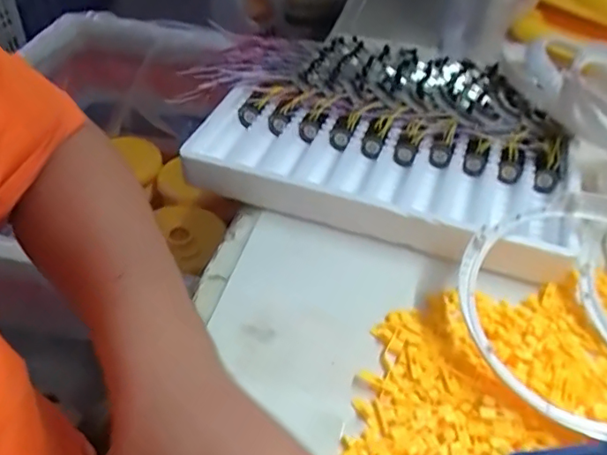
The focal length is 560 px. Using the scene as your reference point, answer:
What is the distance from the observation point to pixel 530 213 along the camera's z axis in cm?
43.2

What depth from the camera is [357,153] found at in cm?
55.9

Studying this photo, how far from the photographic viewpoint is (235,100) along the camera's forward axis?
1.892 feet

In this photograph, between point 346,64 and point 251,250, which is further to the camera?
point 346,64

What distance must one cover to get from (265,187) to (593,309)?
10.87 inches

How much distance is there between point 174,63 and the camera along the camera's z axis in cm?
107.9

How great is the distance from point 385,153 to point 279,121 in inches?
4.46

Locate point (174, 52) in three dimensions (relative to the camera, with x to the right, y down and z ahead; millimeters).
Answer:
(-246, -334, 1075)

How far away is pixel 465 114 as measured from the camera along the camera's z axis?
56.0 cm

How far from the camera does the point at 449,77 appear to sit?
57.4 centimetres

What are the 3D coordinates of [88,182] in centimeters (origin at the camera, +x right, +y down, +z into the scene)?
(-13.0, -2.7, 34.1)

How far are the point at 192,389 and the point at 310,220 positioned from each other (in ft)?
0.869

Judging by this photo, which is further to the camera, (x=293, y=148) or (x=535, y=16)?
(x=535, y=16)

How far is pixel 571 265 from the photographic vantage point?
43.7cm

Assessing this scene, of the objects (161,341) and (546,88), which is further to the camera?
(546,88)

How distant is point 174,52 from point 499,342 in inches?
34.75

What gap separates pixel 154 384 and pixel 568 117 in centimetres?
46.2

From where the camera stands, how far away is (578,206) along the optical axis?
434mm

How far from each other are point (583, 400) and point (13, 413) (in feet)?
1.121

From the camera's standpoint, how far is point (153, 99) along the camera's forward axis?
3.677ft

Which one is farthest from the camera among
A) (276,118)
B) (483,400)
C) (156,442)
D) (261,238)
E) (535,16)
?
(535,16)

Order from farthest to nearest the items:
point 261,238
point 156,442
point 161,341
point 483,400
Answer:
point 261,238, point 483,400, point 161,341, point 156,442

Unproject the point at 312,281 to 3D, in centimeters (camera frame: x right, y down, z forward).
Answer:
(0.7, 4.3, 45.0)
